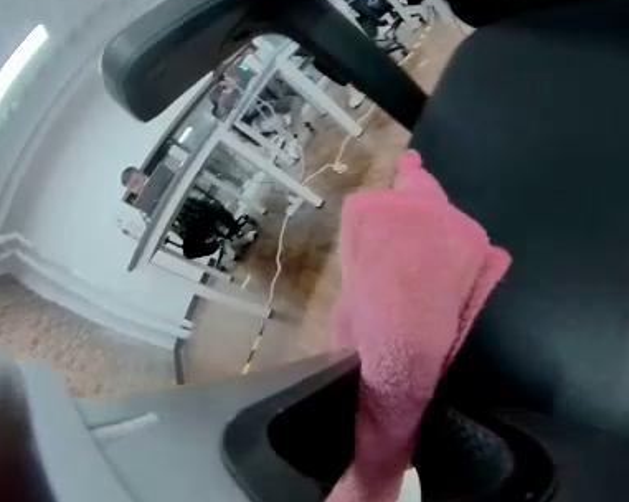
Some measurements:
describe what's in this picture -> A tilted wrist-camera view of an office-like room shows a pink cloth at the gripper against a black chair with an armrest, with white-legged desks, cables and a person in the background.
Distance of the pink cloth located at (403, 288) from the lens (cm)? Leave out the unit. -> 8
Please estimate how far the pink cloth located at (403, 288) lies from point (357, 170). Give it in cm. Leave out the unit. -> 143
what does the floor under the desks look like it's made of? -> It looks like wood or a wood-effect material.
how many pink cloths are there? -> There is one pink cloth.
